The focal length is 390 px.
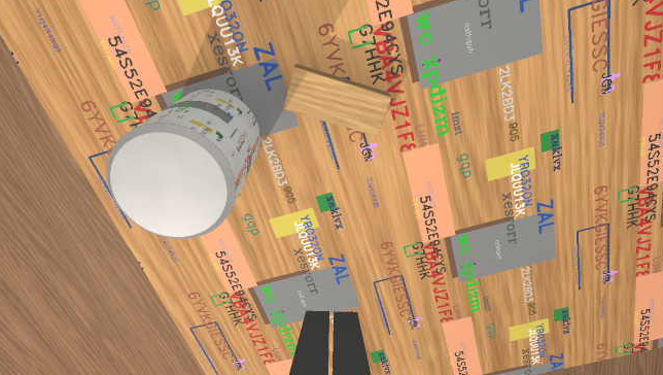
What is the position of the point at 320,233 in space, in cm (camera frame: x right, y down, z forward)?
(-1.0, 4.3, 36.9)

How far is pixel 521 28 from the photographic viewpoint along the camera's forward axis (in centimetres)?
29.9

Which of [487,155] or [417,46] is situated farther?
[487,155]

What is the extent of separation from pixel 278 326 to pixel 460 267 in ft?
0.647

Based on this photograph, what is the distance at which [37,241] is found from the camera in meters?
1.146

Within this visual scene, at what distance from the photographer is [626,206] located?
14.31 inches

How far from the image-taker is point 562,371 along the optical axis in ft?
4.608

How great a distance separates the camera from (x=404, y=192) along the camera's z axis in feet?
1.159

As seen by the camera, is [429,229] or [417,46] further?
[429,229]

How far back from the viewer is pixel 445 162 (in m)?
0.342

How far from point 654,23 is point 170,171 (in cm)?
36.3

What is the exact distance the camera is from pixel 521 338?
1.404 feet

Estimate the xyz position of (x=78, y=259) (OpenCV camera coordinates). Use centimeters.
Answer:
(-75.1, 21.3, 117.3)

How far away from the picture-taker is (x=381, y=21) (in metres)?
0.295

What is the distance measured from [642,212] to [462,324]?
0.200 m

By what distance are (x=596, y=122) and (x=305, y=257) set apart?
0.280m
